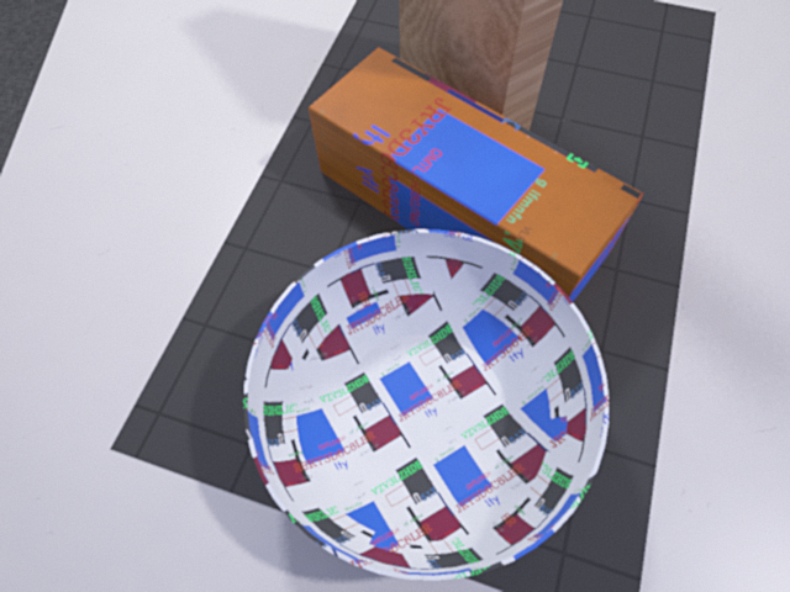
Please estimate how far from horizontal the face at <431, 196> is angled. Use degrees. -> 90
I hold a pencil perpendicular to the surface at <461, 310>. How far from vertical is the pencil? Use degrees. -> 43
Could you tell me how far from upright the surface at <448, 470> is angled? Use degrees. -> 90
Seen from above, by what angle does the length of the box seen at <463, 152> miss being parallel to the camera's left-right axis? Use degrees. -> 39
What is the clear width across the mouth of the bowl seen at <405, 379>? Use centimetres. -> 16
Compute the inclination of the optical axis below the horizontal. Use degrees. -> 63
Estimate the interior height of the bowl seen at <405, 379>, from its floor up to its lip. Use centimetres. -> 5
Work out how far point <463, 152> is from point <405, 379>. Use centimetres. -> 13
